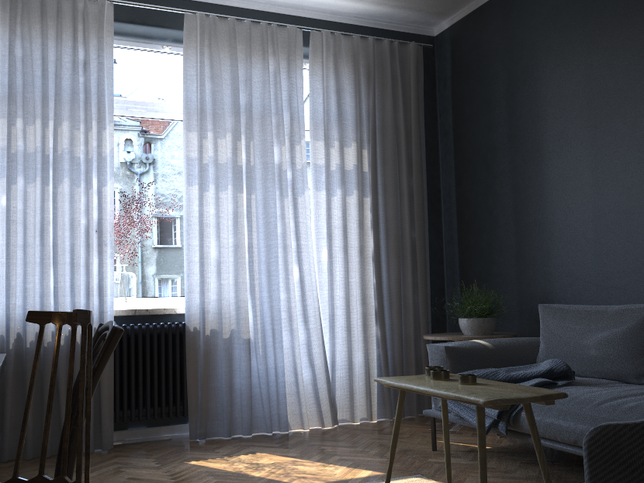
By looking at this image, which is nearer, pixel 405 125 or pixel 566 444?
pixel 566 444

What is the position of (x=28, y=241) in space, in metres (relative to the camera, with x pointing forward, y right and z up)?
(4.02, -1.71, 0.00)

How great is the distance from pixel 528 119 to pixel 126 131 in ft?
8.82

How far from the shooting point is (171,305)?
4714mm

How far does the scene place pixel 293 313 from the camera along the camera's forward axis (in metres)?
4.57

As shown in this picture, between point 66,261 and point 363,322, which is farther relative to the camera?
point 363,322

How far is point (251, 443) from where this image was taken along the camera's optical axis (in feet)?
13.8

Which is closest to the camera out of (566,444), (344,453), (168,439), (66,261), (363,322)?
(566,444)

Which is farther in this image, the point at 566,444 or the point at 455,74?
the point at 455,74

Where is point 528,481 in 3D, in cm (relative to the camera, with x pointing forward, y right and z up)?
(313, 95, -110)

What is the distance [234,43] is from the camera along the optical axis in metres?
4.63

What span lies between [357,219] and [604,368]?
2.09m

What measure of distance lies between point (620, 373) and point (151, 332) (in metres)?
2.72

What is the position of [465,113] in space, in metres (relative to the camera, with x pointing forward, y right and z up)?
(5.14, 1.07, 0.96)

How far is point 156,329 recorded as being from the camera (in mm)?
4316

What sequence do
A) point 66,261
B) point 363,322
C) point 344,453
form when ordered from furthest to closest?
1. point 363,322
2. point 66,261
3. point 344,453

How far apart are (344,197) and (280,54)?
1091 millimetres

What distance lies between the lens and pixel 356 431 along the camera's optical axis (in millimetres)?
4456

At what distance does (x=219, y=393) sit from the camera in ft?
14.5

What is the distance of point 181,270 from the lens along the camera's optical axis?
4.78 meters

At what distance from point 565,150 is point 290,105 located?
6.01 ft

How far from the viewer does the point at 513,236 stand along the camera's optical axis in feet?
15.1

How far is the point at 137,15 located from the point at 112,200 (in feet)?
4.23
